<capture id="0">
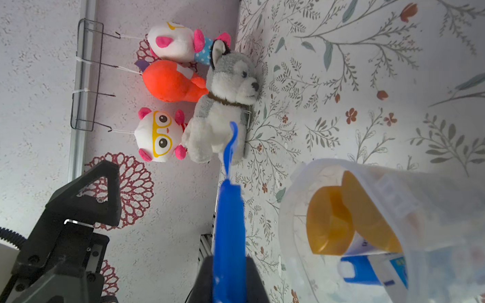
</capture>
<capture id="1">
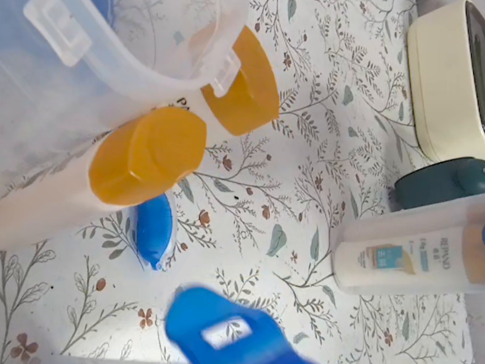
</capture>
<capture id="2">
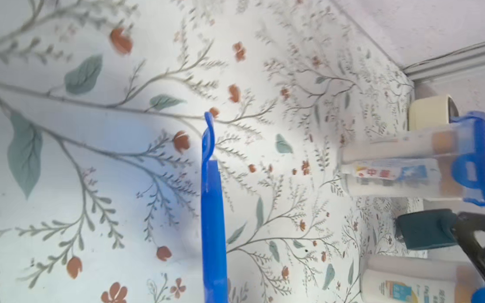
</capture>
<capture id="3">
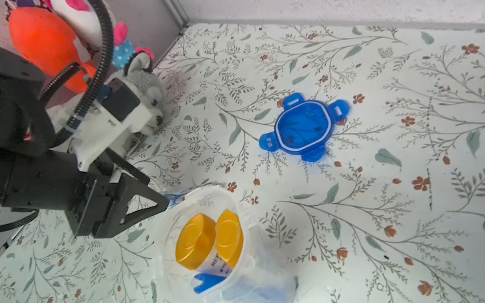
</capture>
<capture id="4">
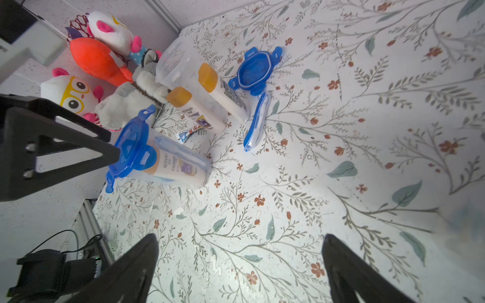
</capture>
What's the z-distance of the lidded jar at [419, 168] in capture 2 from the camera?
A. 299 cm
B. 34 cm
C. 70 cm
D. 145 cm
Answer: B. 34 cm
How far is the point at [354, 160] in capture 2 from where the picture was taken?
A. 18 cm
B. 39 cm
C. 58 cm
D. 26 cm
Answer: B. 39 cm
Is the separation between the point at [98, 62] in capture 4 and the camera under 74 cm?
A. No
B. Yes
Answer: B. Yes
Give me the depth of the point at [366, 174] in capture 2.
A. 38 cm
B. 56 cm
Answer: A. 38 cm
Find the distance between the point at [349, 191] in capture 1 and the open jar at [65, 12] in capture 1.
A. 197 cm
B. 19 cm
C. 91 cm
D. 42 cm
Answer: D. 42 cm
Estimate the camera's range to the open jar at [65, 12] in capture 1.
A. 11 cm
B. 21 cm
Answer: A. 11 cm
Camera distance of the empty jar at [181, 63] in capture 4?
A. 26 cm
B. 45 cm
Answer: A. 26 cm
